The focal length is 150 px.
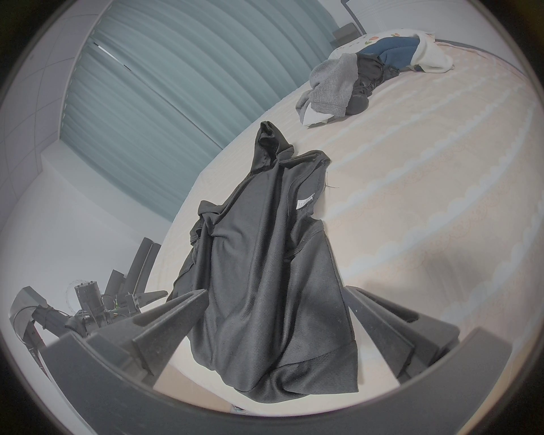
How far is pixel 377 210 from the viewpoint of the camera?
137 millimetres

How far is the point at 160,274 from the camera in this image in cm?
53.1

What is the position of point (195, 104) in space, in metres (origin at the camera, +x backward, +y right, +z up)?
(-1.100, -0.744, 1.094)

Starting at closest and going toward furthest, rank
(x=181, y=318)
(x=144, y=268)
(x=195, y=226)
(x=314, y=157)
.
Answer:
(x=181, y=318)
(x=314, y=157)
(x=195, y=226)
(x=144, y=268)

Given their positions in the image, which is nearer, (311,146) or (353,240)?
(353,240)

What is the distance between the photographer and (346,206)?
165mm

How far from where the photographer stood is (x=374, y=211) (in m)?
0.138

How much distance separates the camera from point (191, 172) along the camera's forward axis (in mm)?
1655

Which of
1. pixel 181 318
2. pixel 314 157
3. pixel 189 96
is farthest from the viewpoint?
pixel 189 96

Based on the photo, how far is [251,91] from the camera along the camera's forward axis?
3.548 ft

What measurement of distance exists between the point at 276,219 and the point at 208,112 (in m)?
1.550

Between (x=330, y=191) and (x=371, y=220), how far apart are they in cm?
7.2

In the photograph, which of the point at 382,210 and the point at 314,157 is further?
the point at 314,157

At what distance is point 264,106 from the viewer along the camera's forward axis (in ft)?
3.901

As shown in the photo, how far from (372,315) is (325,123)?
0.373 m

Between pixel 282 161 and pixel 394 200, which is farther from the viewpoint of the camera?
pixel 282 161

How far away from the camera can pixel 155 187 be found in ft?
5.732

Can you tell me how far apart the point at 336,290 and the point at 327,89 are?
35.3cm

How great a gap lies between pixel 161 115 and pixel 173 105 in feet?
0.616

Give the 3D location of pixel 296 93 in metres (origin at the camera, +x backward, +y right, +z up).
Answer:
(-0.743, 0.157, 0.782)

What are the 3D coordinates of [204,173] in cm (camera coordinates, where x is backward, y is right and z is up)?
(-116.3, -58.1, 37.9)

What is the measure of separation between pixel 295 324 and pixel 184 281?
31.4 cm

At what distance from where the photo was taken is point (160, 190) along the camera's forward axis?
1.791m
